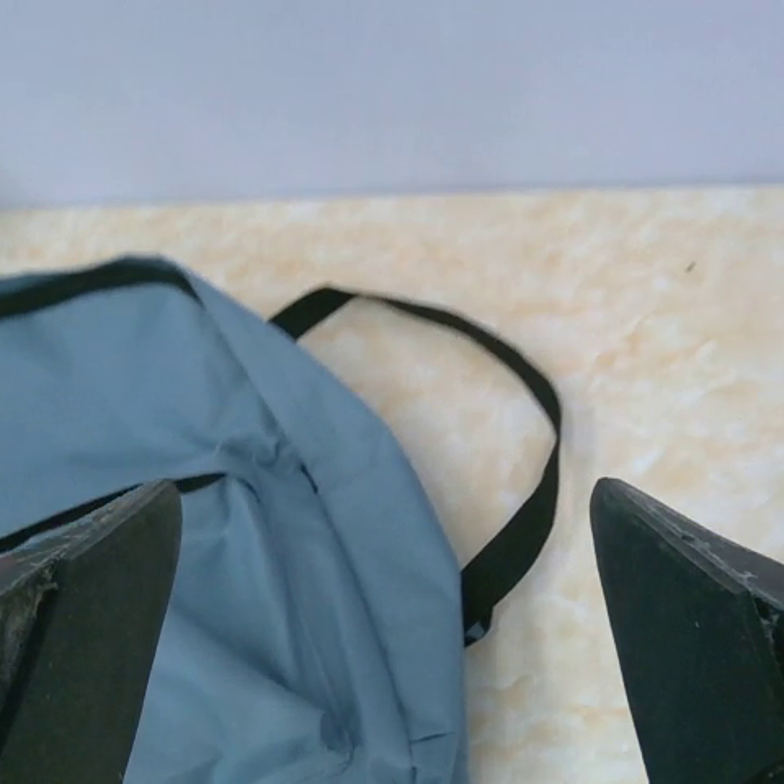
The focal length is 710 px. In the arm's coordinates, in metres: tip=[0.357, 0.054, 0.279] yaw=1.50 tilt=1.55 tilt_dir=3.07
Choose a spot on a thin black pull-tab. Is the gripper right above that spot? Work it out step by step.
Thin black pull-tab: pixel (494, 572)
Going straight down, the gripper lands at: (484, 764)
Offset right in the picture: about 0.015 m
Offset up in the picture: about 0.089 m
Picture right, in the arm's axes = (cos(yaw), sin(yaw)) = (cos(1.50), sin(1.50)) = (0.071, 0.997)
Picture up, in the arm's axes = (-sin(yaw), cos(yaw)) = (-0.997, 0.071)
Move = offset right * picture right + offset up * picture up = 0.015 * (0.071, 0.997) + 0.089 * (-0.997, 0.071) = (-0.088, 0.021) m
New position = tip + move = (0.357, 0.054) + (-0.088, 0.021) = (0.269, 0.075) m
Length of the move = sqrt((-0.088)^2 + 0.021^2) = 0.090 m
Lined up (within 0.02 m)? 0.090 >= 0.02, so no
